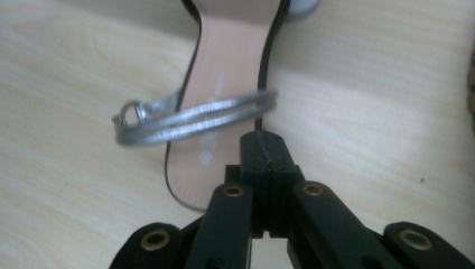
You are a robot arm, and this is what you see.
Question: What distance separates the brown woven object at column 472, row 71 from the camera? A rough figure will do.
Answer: It's 17 cm away.

